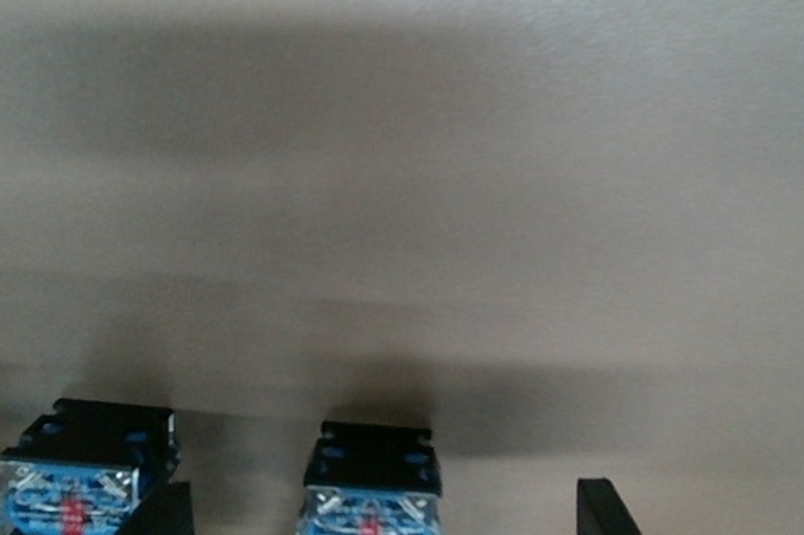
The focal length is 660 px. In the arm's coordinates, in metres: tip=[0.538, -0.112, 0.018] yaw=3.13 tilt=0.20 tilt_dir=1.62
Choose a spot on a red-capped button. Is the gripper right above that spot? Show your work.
Red-capped button: at (75, 495)
Going straight down, the gripper lands at: (385, 479)
Offset right in the image ≈ -0.079 m
Offset up in the image ≈ -0.002 m
Image right, in the arm's axes = (cos(yaw), sin(yaw)) = (cos(3.13), sin(3.13)) = (-1.000, 0.012)
Image up, in the arm's axes = (-sin(yaw), cos(yaw)) = (-0.012, -1.000)
Move = offset right * image right + offset up * image up = -0.079 * (-1.000, 0.012) + (-0.002) * (-0.012, -1.000) = (0.079, 0.001) m
Goal = tip + move = (0.538, -0.112) + (0.079, 0.001) = (0.617, -0.111) m
Distance to move = sqrt(0.079^2 + 0.001^2) = 0.079 m
Lined up (within 0.02 m)? 0.079 >= 0.02, so no
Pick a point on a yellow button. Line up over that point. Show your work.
Yellow button: at (370, 530)
Going straight down, the gripper lands at: (385, 479)
Offset right in the image ≈ -0.004 m
Offset up in the image ≈ -0.011 m
Image right, in the arm's axes = (cos(yaw), sin(yaw)) = (cos(3.13), sin(3.13)) = (-1.000, 0.012)
Image up, in the arm's axes = (-sin(yaw), cos(yaw)) = (-0.012, -1.000)
Move = offset right * image right + offset up * image up = -0.004 * (-1.000, 0.012) + (-0.011) * (-0.012, -1.000) = (0.004, 0.011) m
Goal = tip + move = (0.538, -0.112) + (0.004, 0.011) = (0.542, -0.101) m
Distance to move = sqrt(0.004^2 + 0.011^2) = 0.012 m
Lined up to begin with (within 0.02 m)? 0.012 < 0.02, so yes
